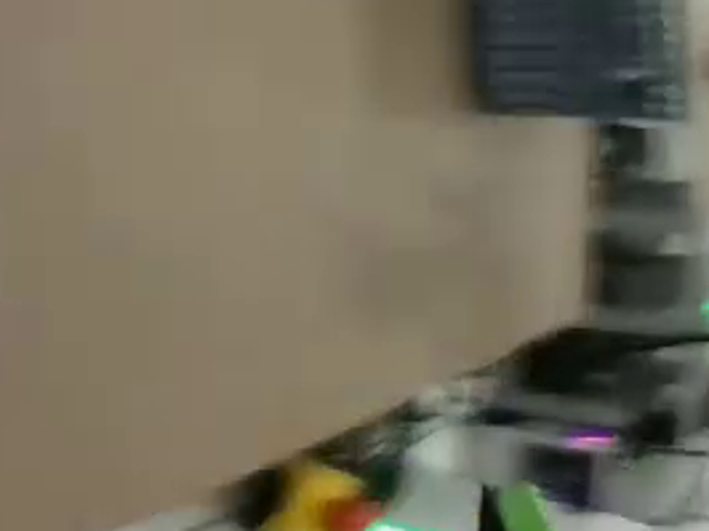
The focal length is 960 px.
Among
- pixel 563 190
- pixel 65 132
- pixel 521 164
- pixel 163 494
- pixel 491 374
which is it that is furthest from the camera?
pixel 491 374

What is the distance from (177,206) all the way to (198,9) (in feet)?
0.379

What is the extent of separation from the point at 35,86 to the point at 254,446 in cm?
27.7

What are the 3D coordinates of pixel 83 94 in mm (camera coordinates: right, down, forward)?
(-135, -87, 467)

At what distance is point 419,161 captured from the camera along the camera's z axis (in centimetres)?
76.1

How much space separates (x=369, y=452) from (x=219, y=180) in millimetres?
494

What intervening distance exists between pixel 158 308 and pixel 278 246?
0.112 metres

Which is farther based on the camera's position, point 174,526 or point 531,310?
point 531,310

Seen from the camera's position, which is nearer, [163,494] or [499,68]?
[163,494]

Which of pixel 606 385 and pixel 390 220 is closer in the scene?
pixel 390 220

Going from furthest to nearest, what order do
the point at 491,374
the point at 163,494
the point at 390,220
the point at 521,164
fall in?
the point at 491,374 > the point at 521,164 > the point at 390,220 > the point at 163,494

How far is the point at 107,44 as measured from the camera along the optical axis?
0.479m

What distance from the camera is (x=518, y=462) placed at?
3.044 metres

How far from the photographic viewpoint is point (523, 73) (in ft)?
2.660

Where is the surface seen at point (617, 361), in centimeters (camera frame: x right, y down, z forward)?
(80.6, 28.8, 286.6)

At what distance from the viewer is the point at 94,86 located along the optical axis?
0.474 m

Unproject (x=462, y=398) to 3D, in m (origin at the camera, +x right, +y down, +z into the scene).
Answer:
(0.127, 0.153, 1.104)

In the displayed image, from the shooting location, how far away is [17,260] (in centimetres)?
43.9

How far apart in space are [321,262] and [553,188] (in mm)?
428

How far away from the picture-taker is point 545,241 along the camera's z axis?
0.987 m

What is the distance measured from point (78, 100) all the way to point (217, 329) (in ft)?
0.553

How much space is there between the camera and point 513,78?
0.818 meters

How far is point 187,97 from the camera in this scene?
533 millimetres
